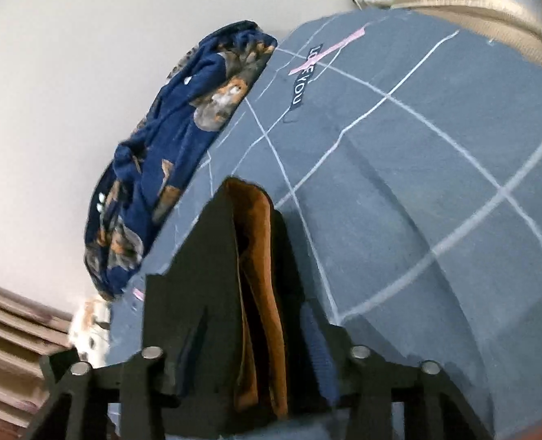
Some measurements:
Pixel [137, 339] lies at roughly 40 cm from the camera.
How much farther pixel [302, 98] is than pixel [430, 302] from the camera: 15 cm.
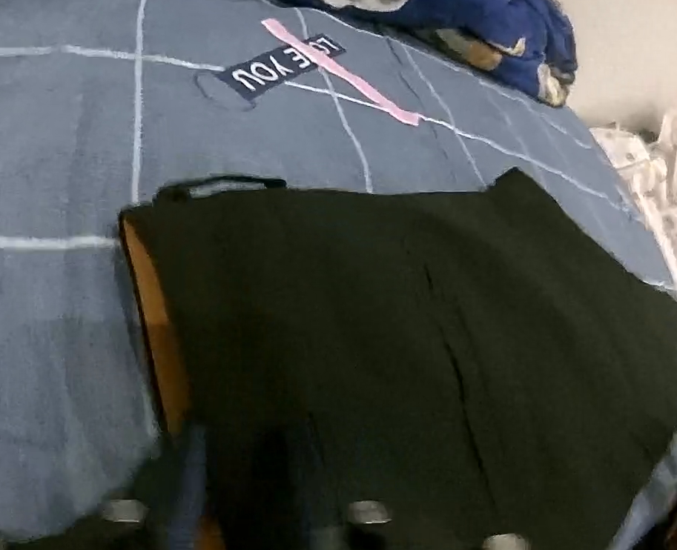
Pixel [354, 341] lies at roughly 16 cm from the camera.
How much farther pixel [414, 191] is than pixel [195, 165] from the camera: 8 cm.
